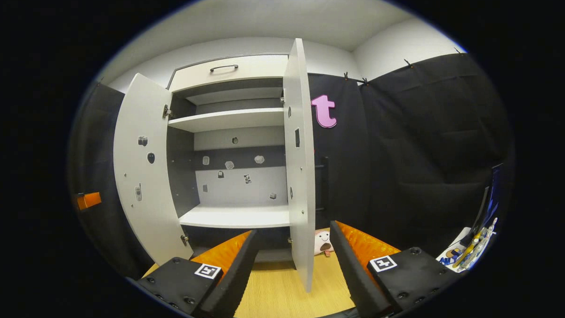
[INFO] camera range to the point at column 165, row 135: 17.3 inches
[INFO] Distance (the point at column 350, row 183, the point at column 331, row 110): 25.7 inches
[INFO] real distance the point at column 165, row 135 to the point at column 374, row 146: 53.8 inches
